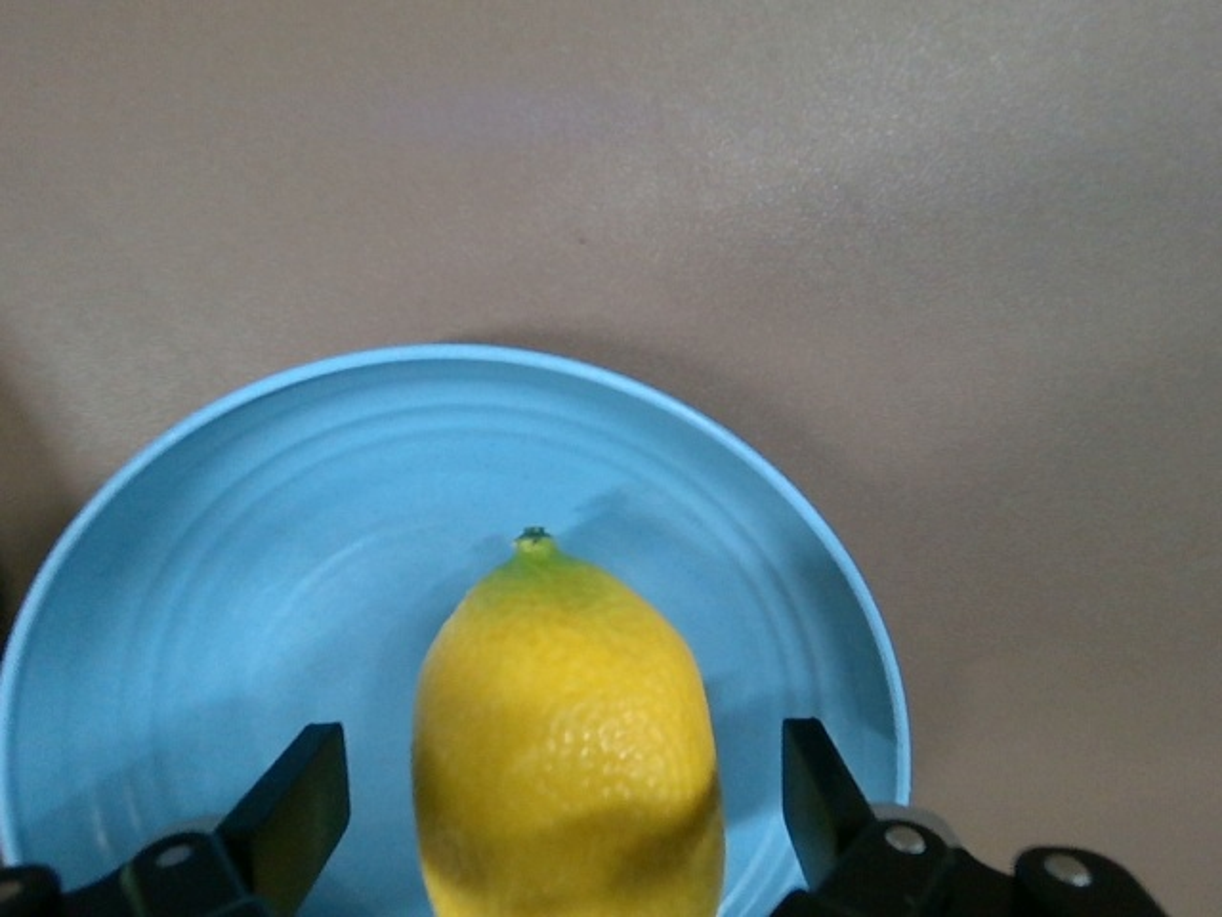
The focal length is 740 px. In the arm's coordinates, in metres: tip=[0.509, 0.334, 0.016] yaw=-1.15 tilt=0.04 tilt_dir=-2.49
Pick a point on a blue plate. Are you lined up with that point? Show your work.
Blue plate: pixel (247, 556)
Going straight down, the gripper lands at: (566, 730)
Offset right in the image ≈ -0.069 m
Offset up in the image ≈ 0.040 m
Image right, in the arm's axes = (cos(yaw), sin(yaw)) = (cos(-1.15), sin(-1.15)) = (0.408, -0.913)
Image up, in the arm's axes = (-sin(yaw), cos(yaw)) = (0.913, 0.408)
Move = offset right × image right + offset up × image up = -0.069 × (0.408, -0.913) + 0.040 × (0.913, 0.408) = (0.008, 0.079) m
Goal = tip + move = (0.509, 0.334) + (0.008, 0.079) = (0.517, 0.413) m
Length of the move = √(0.008² + 0.079²) = 0.079 m
Lined up (within 0.02 m)? 0.079 ≥ 0.02, so no
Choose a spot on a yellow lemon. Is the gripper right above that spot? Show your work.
Yellow lemon: pixel (568, 747)
Going straight down, the gripper lands at: (566, 730)
Offset right in the image ≈ 0.003 m
Offset up in the image ≈ 0.019 m, after correcting for the viewing angle (in raw pixels, the point is below the landing spot)
Image right, in the arm's axes = (cos(yaw), sin(yaw)) = (cos(-1.15), sin(-1.15)) = (0.408, -0.913)
Image up, in the arm's axes = (-sin(yaw), cos(yaw)) = (0.913, 0.408)
Move = offset right × image right + offset up × image up = 0.003 × (0.408, -0.913) + 0.019 × (0.913, 0.408) = (0.019, 0.005) m
Goal = tip + move = (0.509, 0.334) + (0.019, 0.005) = (0.528, 0.339) m
Length of the move = √(0.019² + 0.005²) = 0.01965 m
Lined up (within 0.02 m)? 0.01965 < 0.02, so yes
